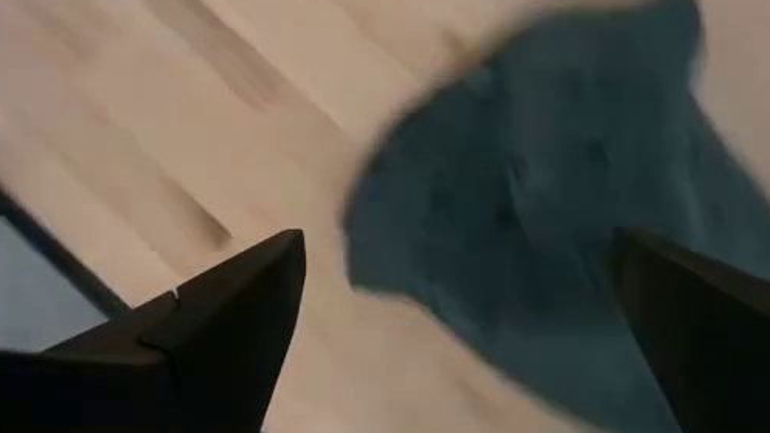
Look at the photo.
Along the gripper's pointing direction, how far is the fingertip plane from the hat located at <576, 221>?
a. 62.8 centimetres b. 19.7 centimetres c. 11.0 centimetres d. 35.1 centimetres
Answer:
c.
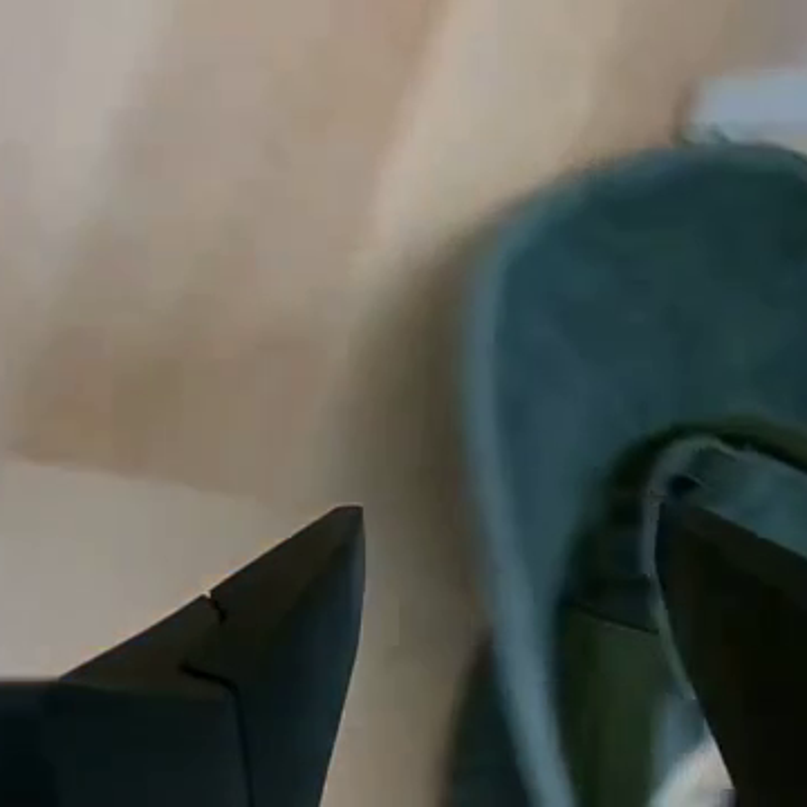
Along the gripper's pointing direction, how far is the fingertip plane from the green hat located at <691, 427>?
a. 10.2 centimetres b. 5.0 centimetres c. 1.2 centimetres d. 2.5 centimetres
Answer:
a.
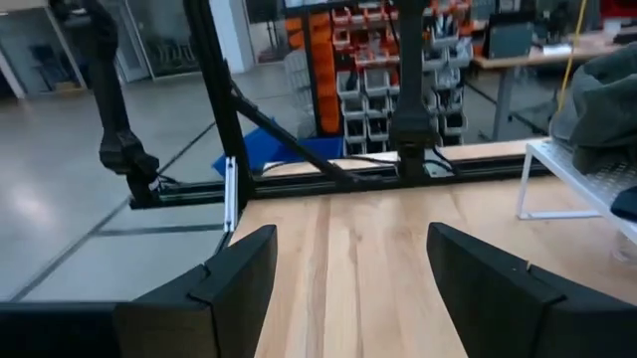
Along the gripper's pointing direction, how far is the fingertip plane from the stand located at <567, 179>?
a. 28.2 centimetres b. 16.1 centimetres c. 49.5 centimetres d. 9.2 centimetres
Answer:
a.
